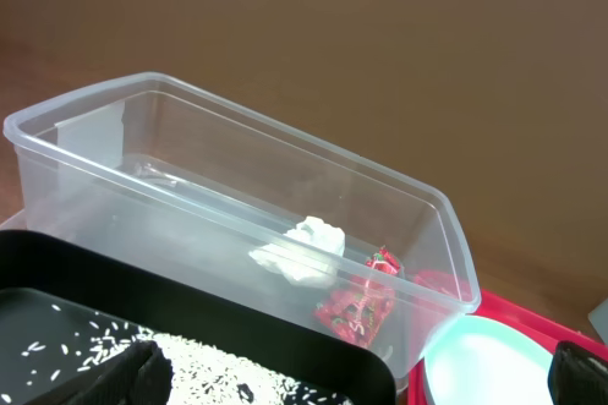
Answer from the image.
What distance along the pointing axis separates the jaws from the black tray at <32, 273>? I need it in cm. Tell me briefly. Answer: 14.2 cm forward.
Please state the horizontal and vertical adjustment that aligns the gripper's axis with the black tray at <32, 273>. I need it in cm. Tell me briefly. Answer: You'd move 21.2 cm to the left and 7.0 cm down.
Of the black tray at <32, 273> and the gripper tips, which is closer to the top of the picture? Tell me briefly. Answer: The black tray at <32, 273> is closer to the top edge than the gripper tips.
